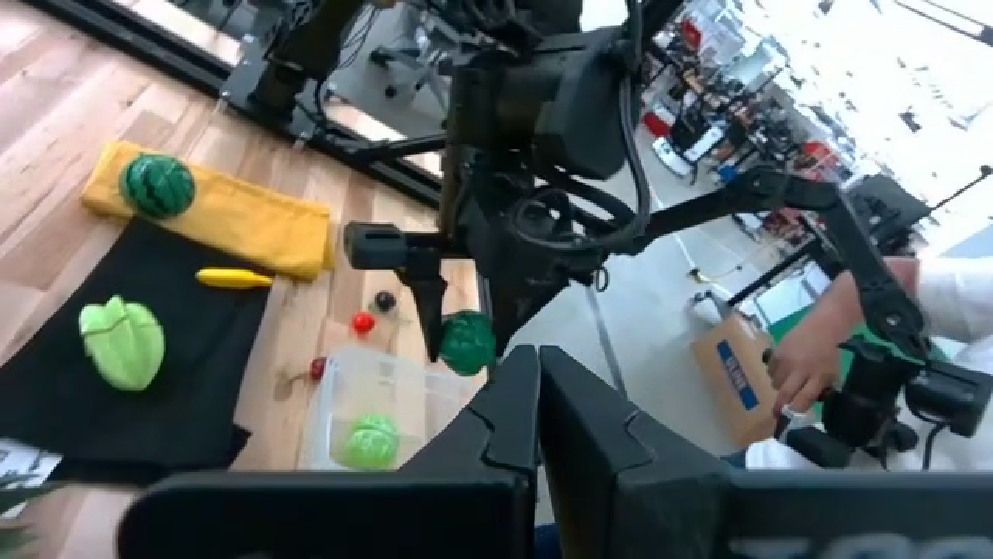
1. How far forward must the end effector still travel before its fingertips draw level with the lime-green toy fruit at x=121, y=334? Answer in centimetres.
24.5 cm
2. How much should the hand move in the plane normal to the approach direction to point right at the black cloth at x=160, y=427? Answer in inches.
left: 10.6 in / down: 7.0 in
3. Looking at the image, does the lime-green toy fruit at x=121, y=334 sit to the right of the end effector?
nope
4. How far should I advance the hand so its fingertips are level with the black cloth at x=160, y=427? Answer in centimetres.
22.1 cm
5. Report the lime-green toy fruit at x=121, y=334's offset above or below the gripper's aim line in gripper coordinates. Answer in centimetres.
down: 11.0 cm
